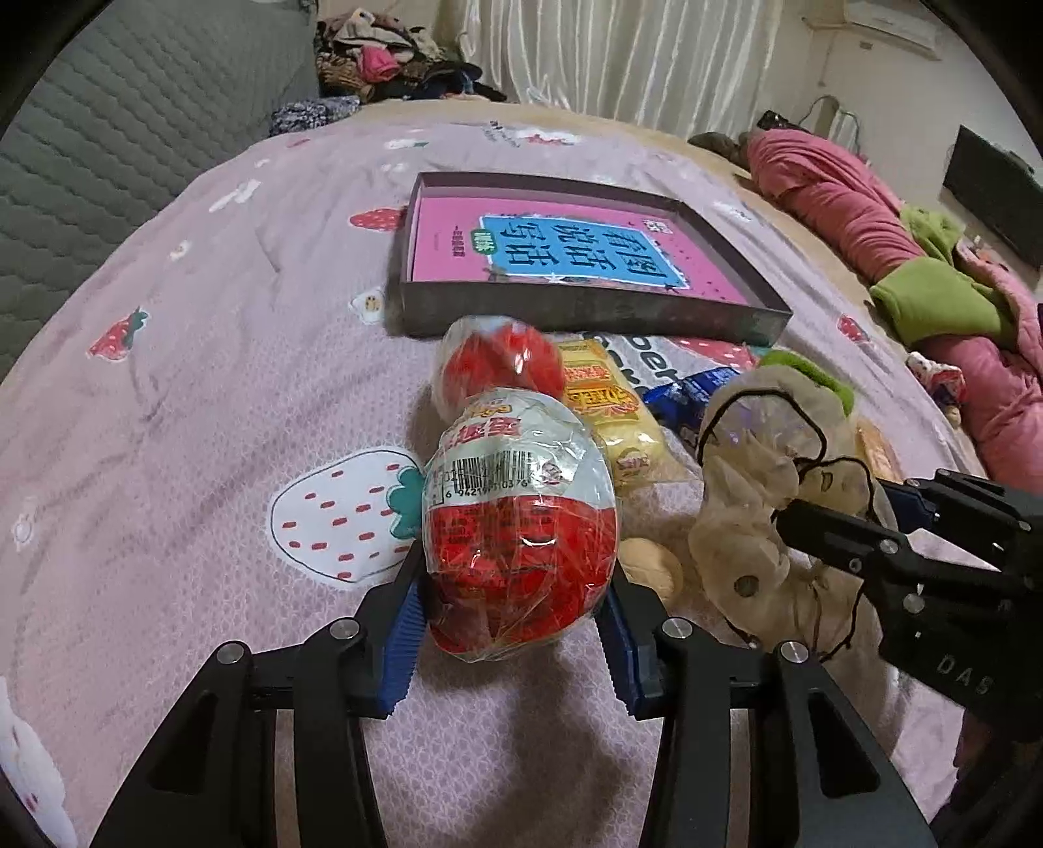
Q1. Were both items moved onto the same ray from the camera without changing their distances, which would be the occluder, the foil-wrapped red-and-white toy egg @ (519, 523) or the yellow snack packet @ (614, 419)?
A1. The foil-wrapped red-and-white toy egg

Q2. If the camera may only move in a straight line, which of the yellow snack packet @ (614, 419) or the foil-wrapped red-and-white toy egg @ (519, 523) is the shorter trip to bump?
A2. The foil-wrapped red-and-white toy egg

